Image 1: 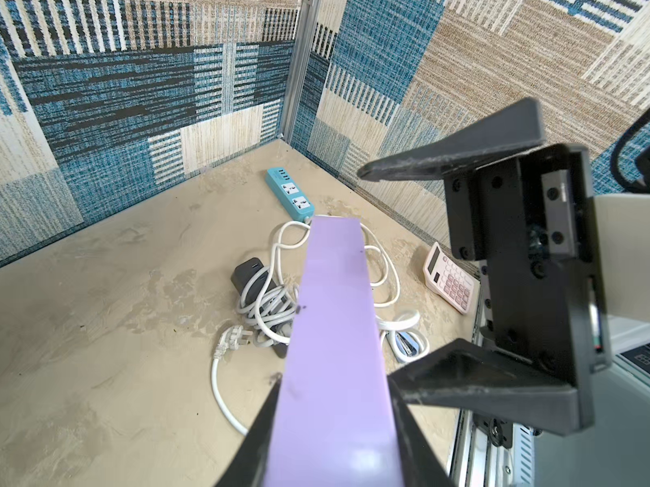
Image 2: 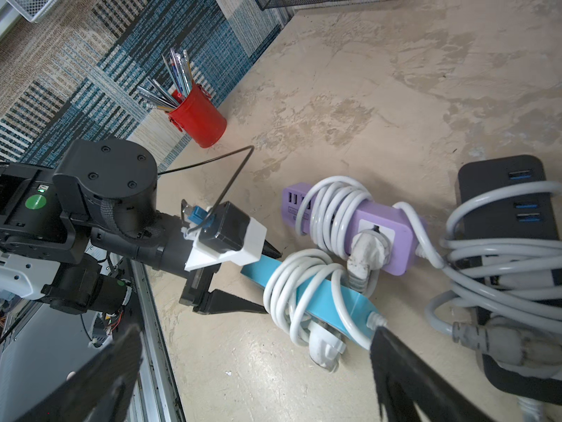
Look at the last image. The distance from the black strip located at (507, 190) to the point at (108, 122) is 0.750m.
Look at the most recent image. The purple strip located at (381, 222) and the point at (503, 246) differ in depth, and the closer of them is the point at (503, 246).
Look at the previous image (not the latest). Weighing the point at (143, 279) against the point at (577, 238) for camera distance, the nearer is the point at (577, 238).
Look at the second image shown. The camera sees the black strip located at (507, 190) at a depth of 0.192m.
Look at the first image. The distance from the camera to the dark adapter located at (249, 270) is 0.458m.
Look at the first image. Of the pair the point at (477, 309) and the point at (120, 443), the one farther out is the point at (477, 309).
